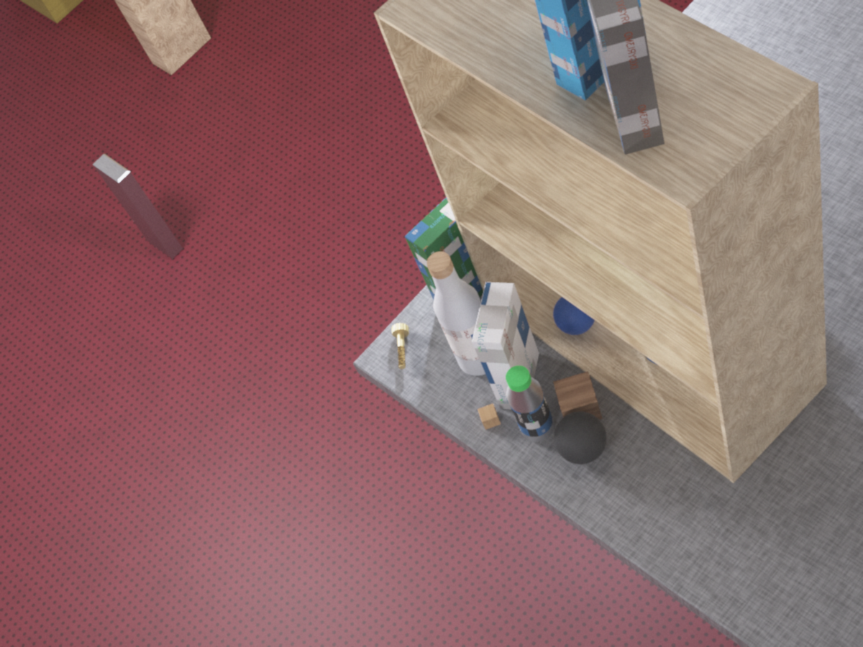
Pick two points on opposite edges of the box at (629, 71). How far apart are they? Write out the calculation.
Real span ≈ 4.2 cm
Edges: (603, 78), (651, 67)
Span in the image = sqrt((651 - 603)^2 + (78 - 67)^2) = 49 px
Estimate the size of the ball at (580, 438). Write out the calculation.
Real span ≈ 6.5 cm
Edges: (561, 419), (598, 456)
Span in the image = sqrt((598 - 561)^2 + (456 - 419)^2) = 52 px
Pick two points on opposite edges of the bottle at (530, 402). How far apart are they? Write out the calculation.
Real span ≈ 4.3 cm
Edges: (512, 409), (544, 397)
Span in the image = sqrt((544 - 512)^2 + (409 - 397)^2) = 34 px
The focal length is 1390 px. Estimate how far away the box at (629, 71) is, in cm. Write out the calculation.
Distance = focal length * real span / span in the image = 1390 * 4.2 / 49 = 119.1 cm
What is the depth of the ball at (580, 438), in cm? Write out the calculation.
Distance = focal length * real span / span in the image = 1390 * 6.5 / 52 = 173.8 cm
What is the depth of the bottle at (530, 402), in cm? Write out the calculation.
Distance = focal length * real span / span in the image = 1390 * 4.3 / 34 = 175.8 cm
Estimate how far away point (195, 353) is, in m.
3.093
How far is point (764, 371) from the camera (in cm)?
158.4
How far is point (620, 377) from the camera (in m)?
1.824
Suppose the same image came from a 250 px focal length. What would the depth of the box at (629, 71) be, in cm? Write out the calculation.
Distance = focal length * real span / span in the image = 250 * 4.2 / 49 = 21.4 cm
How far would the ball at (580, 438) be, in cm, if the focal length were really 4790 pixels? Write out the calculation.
Distance = focal length * real span / span in the image = 4790 * 6.5 / 52 = 598.8 cm
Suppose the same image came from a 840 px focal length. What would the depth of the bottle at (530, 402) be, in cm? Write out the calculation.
Distance = focal length * real span / span in the image = 840 * 4.3 / 34 = 106.2 cm
